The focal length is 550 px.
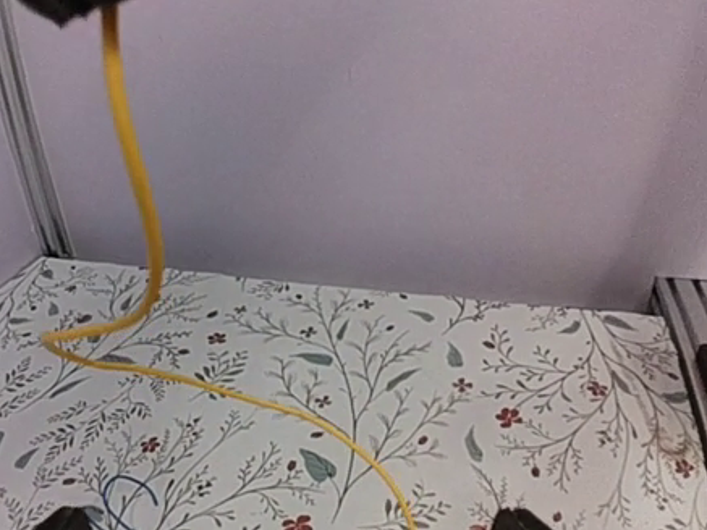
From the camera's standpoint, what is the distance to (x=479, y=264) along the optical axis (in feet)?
1.803

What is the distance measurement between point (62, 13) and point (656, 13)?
1.601 ft

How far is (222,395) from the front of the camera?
1.304 feet

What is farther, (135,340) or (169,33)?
(169,33)

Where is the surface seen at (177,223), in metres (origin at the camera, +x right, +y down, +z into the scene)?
(-0.204, -0.048, 0.617)

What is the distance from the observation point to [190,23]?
1.614 ft

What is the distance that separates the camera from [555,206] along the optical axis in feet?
1.640

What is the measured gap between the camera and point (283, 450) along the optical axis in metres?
0.349

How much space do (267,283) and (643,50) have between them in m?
0.412

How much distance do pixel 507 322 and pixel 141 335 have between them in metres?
0.322

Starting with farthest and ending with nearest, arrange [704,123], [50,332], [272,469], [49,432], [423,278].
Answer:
1. [423,278]
2. [50,332]
3. [704,123]
4. [49,432]
5. [272,469]

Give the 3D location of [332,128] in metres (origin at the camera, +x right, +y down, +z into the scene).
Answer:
(-0.019, -0.130, 0.516)

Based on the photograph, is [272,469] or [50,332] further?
[50,332]

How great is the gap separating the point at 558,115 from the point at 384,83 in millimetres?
160

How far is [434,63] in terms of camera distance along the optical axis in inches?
18.19

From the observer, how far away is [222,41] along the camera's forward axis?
0.496m

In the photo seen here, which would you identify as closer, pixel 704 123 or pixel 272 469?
pixel 272 469

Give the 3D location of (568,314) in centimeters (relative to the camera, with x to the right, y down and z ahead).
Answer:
(19.1, 4.3, 46.4)

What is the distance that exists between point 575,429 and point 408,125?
300mm

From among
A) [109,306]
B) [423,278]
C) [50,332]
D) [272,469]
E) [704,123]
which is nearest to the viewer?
[272,469]

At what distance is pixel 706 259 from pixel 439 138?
0.983 ft

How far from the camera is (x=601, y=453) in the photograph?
32.7 cm

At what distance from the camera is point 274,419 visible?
0.374 metres
